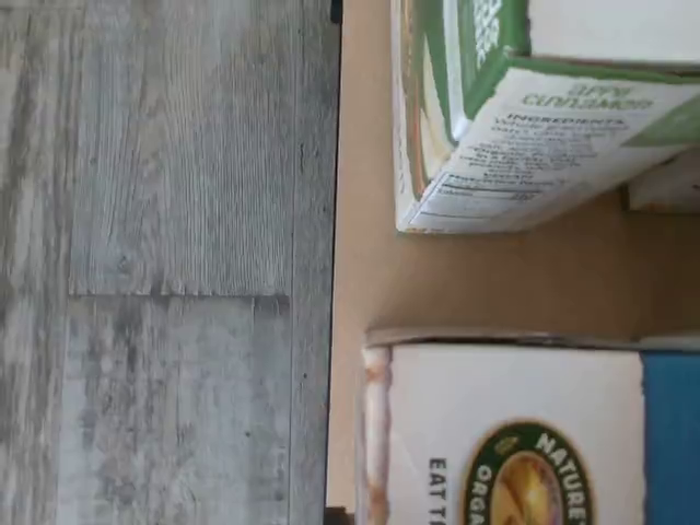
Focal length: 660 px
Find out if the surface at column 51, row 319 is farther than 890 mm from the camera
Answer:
No.
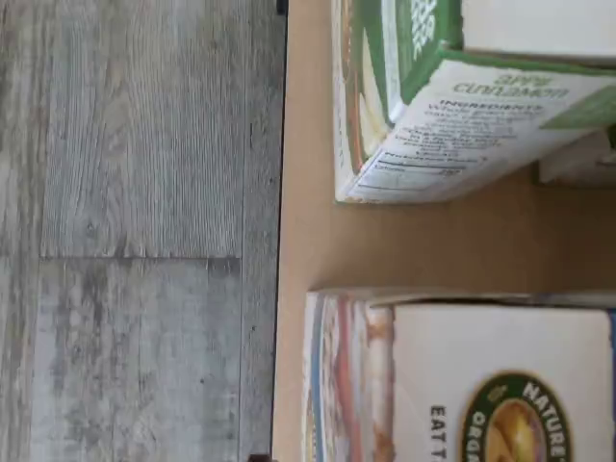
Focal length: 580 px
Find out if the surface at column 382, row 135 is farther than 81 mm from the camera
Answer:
Yes.
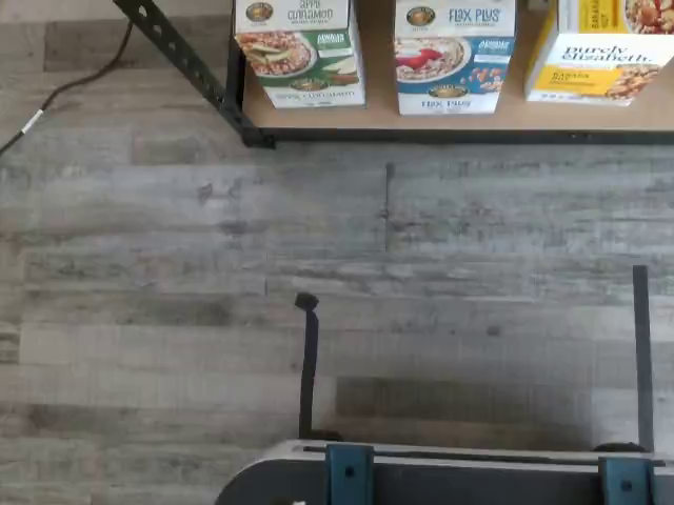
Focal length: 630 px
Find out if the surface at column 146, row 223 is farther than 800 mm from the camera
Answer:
Yes.
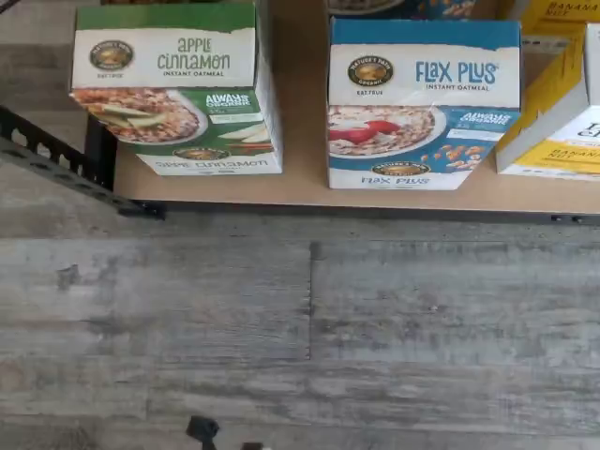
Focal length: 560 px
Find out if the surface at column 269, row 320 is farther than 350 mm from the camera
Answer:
Yes.
